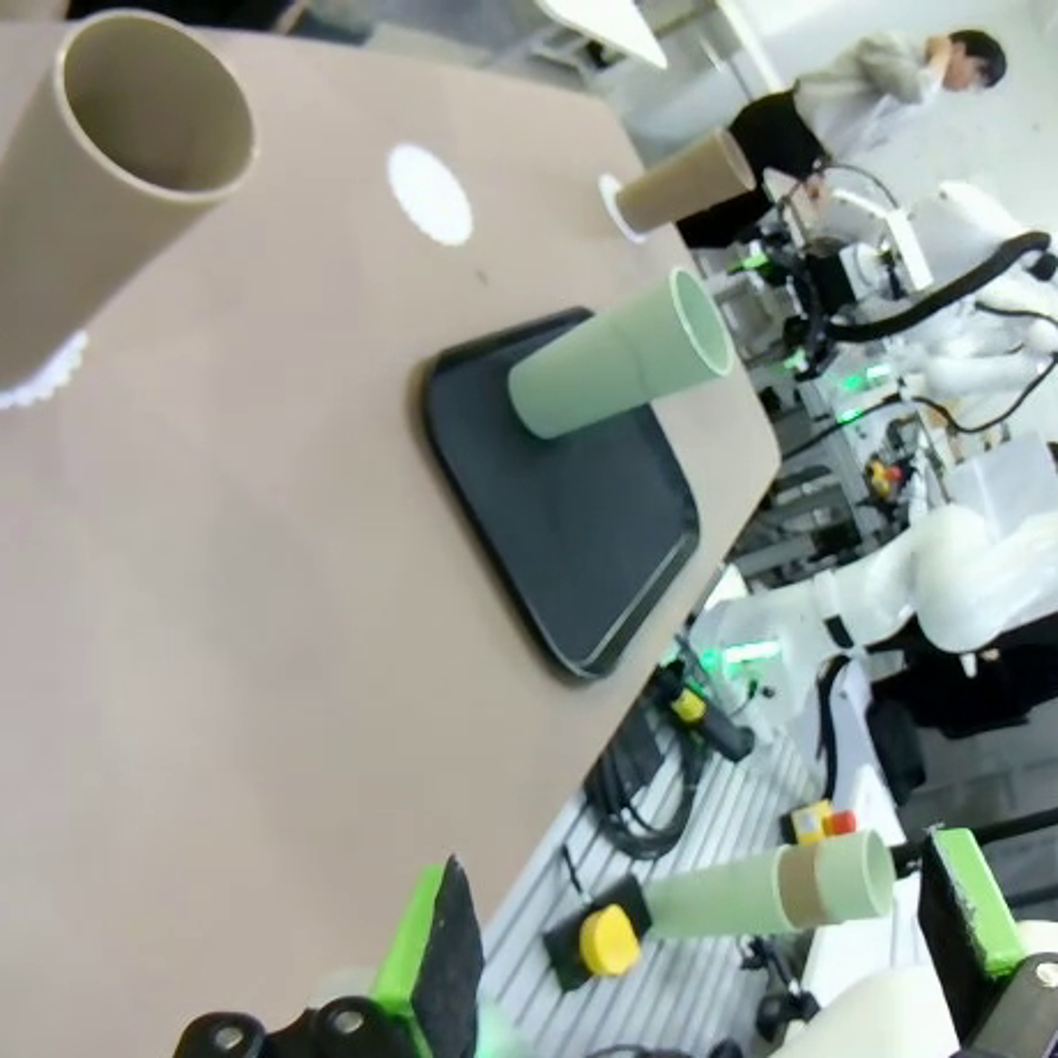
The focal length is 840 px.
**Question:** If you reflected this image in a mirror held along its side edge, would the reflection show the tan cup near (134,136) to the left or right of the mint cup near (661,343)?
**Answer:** right

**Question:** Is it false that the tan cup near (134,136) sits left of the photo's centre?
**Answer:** no

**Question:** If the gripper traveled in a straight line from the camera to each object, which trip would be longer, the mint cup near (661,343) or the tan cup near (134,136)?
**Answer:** the mint cup

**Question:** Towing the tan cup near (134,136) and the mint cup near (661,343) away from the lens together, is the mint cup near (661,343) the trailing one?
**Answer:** no

